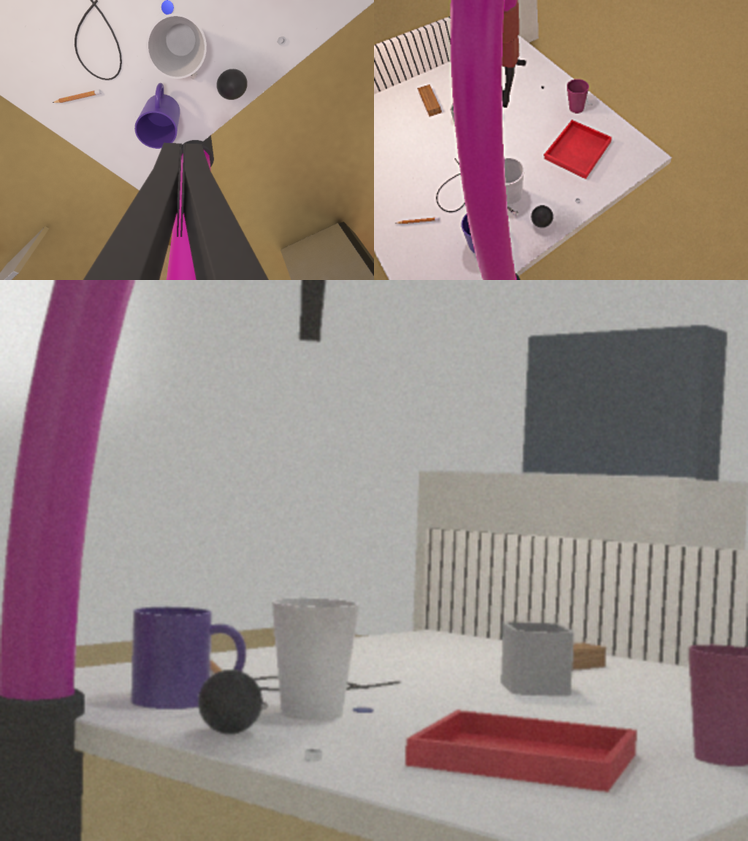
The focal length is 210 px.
What is the depth value of the ball at (x=232, y=84)?

~383 mm

which is nearer, the point at (x=341, y=216) or the pencil at (x=78, y=96)

The pencil at (x=78, y=96)

From the camera, how far is the cup at (x=176, y=46)?

~403 mm

Is it the mug at (x=158, y=123) or the coin at (x=167, y=7) that's farther from the camera?

The mug

